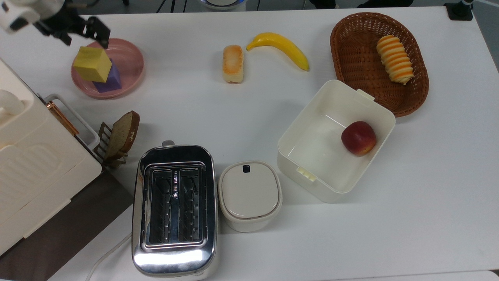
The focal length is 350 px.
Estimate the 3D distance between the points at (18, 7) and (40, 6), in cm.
3.4
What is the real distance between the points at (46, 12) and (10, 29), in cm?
6.9
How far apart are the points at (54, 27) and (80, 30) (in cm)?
6.2
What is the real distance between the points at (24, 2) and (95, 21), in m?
0.138
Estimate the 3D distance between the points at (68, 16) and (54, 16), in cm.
2.8
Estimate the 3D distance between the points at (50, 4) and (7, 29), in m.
0.085
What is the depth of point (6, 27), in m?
0.613
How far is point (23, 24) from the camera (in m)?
0.627
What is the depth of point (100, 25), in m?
0.729
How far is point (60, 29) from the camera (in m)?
0.684
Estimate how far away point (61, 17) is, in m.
0.663
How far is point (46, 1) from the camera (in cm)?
60.9
